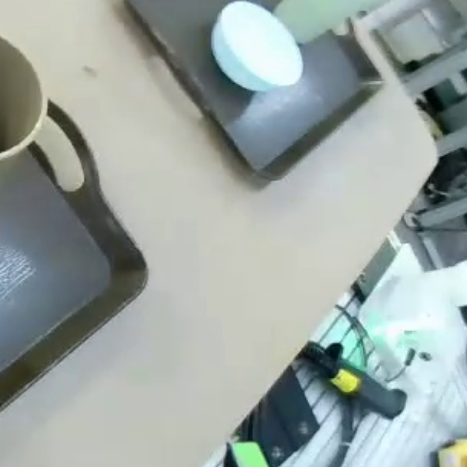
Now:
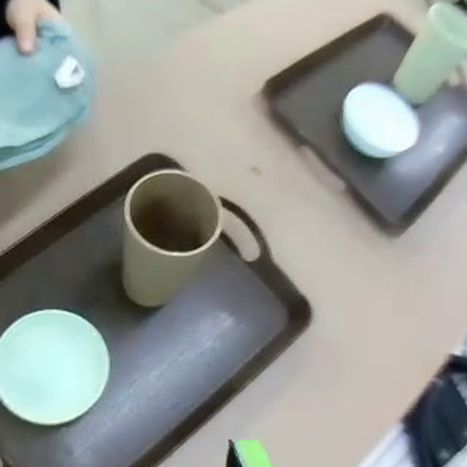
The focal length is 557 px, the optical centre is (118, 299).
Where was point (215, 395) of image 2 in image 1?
[0, 379]
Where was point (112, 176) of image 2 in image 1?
out of view
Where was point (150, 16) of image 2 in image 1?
out of view
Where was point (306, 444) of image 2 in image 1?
[125, 453]
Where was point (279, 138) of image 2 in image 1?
[128, 41]
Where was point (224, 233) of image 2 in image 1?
[37, 144]
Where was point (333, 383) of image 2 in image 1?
[164, 370]
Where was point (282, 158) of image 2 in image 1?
[128, 65]
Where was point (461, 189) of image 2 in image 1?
[335, 148]
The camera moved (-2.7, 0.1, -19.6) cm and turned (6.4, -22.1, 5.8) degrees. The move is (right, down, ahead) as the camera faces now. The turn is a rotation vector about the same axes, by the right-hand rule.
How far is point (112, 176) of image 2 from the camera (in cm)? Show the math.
In image 1: out of view, so can't triangulate
Depth ≈ 65.7 cm
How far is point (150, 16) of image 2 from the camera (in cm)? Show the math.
In image 1: out of view, so can't triangulate
Depth ≈ 205.8 cm
